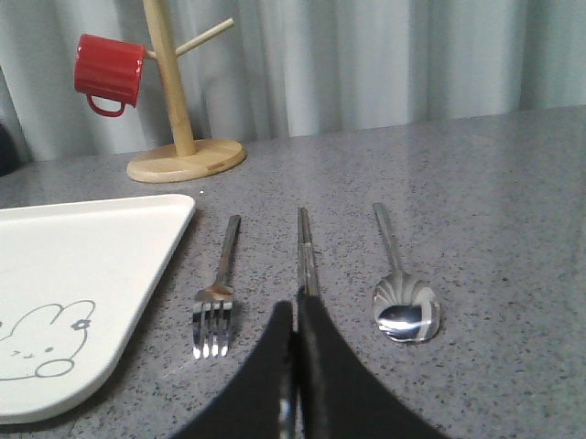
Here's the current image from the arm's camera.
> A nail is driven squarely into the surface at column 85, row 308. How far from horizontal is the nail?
90 deg.
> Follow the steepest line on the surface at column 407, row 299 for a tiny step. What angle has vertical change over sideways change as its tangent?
8 deg.
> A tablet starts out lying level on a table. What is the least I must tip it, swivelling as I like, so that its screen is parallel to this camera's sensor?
65 deg.
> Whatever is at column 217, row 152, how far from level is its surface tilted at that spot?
1 deg.
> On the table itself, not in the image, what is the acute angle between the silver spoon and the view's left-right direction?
89 deg.
